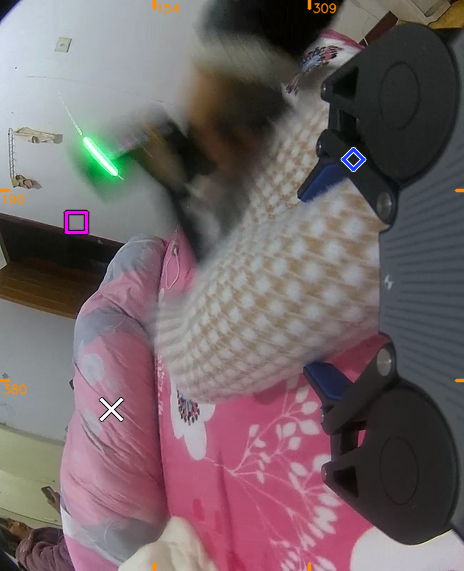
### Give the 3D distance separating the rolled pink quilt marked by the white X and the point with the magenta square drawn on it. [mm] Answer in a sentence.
Between the rolled pink quilt marked by the white X and the point with the magenta square drawn on it, the distance is 1777 millimeters.

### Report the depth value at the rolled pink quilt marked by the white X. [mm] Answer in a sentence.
The rolled pink quilt marked by the white X appears at a camera distance of 546 millimeters.

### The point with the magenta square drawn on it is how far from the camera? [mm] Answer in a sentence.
The depth of the point with the magenta square drawn on it is 1771 millimeters.

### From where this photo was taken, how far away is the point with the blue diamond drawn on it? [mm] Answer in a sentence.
The range from the camera to the point with the blue diamond drawn on it is 75 millimeters.

